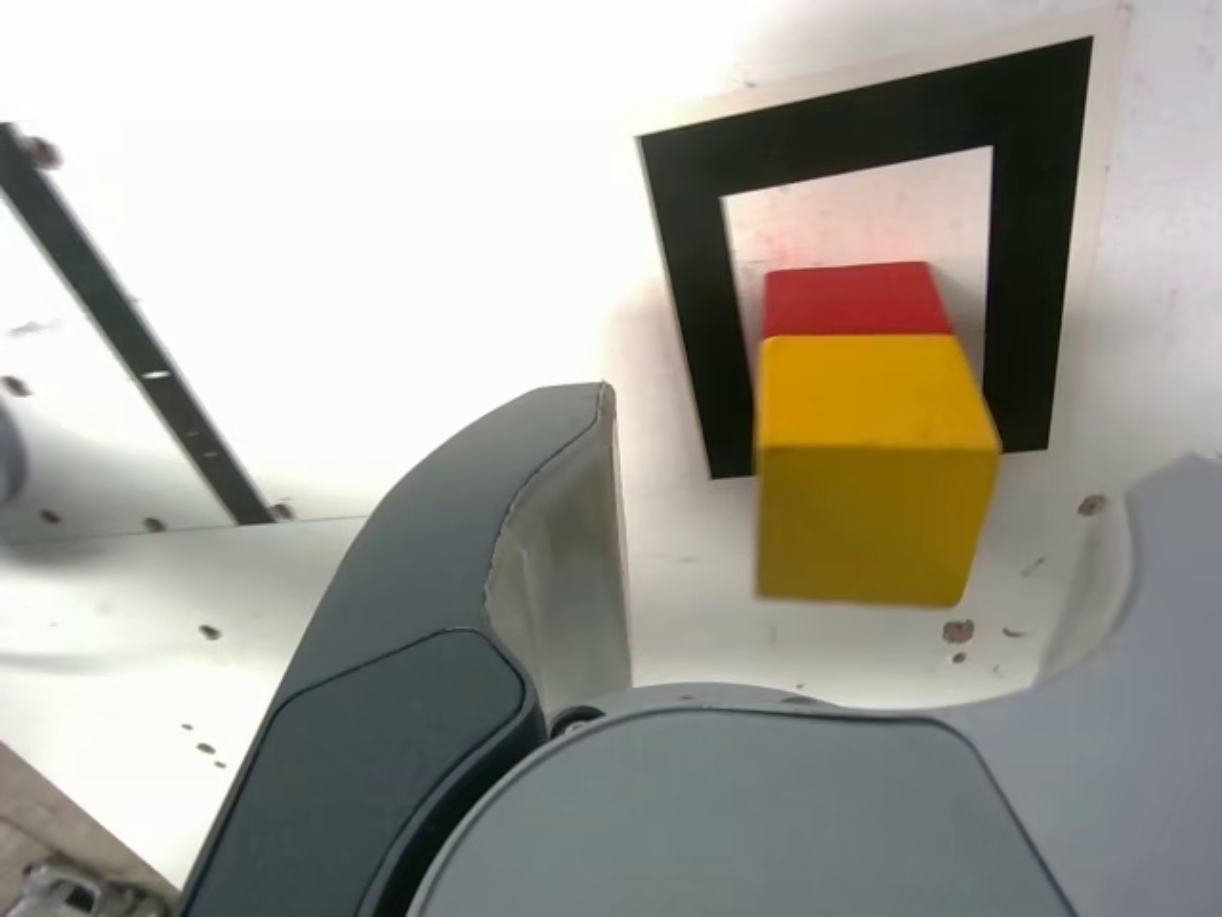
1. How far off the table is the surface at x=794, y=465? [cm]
8.1
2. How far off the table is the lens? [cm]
18.9
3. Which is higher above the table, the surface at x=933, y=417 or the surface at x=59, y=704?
surface at x=933, y=417
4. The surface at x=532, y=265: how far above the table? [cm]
0.0
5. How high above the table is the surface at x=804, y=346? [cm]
4.6
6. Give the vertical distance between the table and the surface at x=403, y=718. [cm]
15.4
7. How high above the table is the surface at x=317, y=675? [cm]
15.0
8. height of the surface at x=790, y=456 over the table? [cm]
8.1
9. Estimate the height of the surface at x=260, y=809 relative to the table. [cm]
16.3
